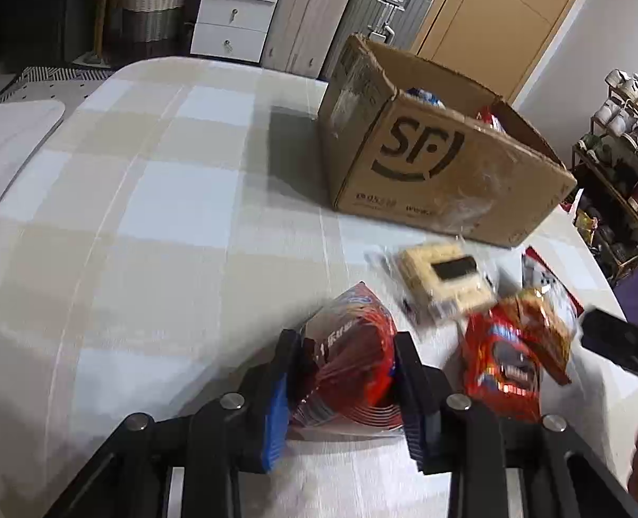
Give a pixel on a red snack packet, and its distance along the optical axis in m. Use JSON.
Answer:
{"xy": [350, 363], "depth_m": 0.095}

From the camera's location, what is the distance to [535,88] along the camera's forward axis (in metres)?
2.231

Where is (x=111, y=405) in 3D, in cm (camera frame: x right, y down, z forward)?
(-10.1, 6.9, 12.1)

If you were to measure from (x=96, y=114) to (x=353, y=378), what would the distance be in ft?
1.181

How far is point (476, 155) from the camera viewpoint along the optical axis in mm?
207

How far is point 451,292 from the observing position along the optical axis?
219mm

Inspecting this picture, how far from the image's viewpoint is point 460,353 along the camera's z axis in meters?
0.203

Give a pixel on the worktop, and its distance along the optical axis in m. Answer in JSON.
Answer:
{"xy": [155, 221], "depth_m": 0.203}

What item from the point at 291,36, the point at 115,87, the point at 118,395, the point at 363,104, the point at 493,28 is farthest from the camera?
the point at 493,28

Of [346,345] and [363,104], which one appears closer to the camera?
[346,345]

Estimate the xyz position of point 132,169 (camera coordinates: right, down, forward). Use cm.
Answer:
(-15.4, -7.2, 22.8)

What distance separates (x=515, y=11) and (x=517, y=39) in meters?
0.275

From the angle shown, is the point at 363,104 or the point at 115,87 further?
the point at 115,87

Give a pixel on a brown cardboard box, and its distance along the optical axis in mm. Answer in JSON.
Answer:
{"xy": [440, 173], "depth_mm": 221}

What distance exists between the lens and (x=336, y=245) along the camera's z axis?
0.776ft

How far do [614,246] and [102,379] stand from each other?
2181mm

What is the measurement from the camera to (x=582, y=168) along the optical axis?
5.409 ft

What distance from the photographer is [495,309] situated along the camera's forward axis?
22.5cm

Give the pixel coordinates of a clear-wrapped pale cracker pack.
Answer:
(443, 279)

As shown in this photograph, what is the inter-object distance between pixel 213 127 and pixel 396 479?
328 mm

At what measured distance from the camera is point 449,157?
0.210 meters
